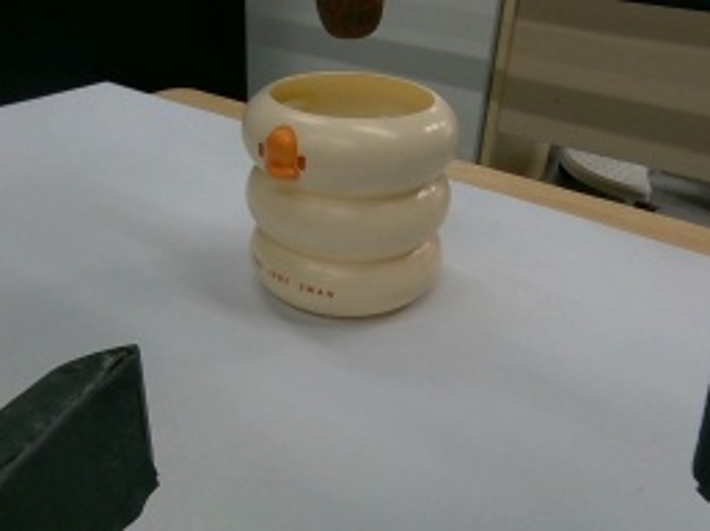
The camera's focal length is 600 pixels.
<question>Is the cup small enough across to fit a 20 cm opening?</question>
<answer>Yep.</answer>
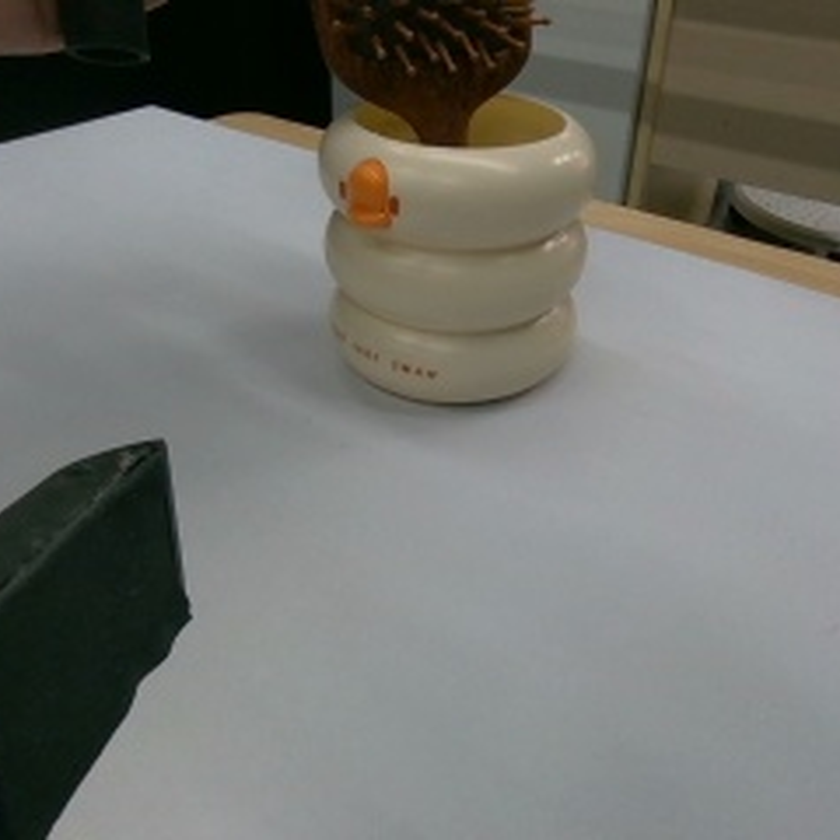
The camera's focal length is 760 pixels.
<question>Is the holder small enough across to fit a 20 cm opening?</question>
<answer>Yep.</answer>
